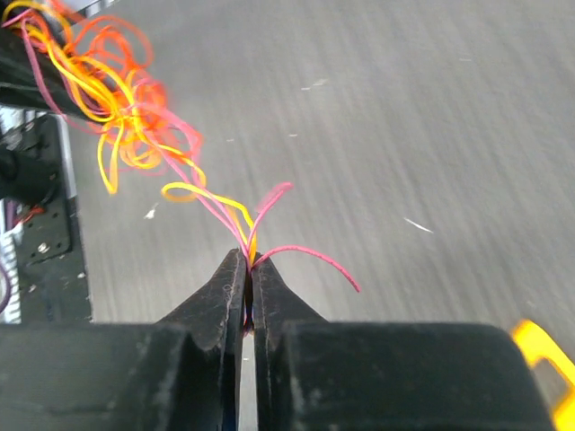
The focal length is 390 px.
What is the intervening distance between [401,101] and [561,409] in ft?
0.992

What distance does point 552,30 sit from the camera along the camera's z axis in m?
0.392

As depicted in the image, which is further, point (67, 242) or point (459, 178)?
point (67, 242)

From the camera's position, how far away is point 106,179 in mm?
472

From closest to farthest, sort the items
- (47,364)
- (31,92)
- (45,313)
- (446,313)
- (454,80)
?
(47,364) → (31,92) → (446,313) → (454,80) → (45,313)

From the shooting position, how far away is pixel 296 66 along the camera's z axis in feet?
1.464

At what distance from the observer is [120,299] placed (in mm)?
435

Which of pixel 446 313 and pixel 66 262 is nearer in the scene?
pixel 446 313

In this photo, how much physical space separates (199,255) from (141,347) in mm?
403

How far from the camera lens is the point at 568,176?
363 mm

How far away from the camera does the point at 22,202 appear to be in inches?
17.86

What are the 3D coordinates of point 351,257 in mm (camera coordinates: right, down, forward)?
(63, 41, 390)

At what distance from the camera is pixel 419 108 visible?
40.5 centimetres

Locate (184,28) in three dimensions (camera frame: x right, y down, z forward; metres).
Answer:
(-0.134, -0.243, 0.493)

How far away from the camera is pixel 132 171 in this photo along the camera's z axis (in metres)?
0.467

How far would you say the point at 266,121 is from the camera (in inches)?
17.33

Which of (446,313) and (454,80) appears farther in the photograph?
(454,80)

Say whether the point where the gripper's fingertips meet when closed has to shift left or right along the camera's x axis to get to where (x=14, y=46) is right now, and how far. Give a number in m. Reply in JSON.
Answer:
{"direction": "left", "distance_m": 0.139}

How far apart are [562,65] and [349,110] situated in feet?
0.651

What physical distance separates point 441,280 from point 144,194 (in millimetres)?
337

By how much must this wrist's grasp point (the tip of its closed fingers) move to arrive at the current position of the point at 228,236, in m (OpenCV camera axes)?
(-0.050, 0.006, 0.274)

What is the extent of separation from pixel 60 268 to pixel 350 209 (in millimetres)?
357

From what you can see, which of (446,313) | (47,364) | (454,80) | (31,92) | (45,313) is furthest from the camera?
(45,313)

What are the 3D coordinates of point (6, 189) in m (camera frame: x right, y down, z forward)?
(-0.316, -0.029, 0.411)

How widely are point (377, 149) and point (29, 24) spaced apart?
0.312m

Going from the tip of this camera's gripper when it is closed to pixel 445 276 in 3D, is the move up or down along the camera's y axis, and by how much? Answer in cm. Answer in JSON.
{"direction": "down", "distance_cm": 3.8}

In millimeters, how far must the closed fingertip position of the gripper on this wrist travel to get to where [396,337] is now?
117
